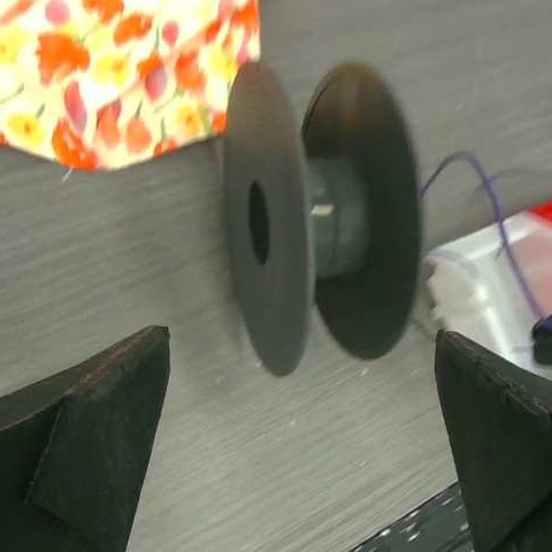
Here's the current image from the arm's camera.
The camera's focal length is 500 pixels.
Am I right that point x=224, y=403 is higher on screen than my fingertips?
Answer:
no
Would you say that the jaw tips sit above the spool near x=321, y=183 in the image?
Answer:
no
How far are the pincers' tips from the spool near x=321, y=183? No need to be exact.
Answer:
17 cm
